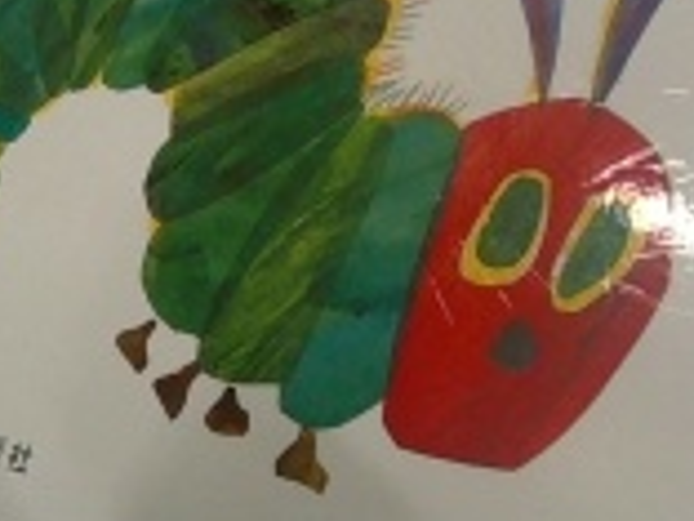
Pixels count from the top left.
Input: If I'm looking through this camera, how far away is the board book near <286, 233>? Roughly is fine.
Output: 12 cm.
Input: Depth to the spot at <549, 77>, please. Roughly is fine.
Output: 11 cm.
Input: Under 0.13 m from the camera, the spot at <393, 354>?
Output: Yes.
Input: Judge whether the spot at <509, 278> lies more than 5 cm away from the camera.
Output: Yes.
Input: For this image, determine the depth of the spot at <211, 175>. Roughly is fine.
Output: 13 cm.
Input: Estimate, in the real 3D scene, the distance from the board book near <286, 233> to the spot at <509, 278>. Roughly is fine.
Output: 3 cm.
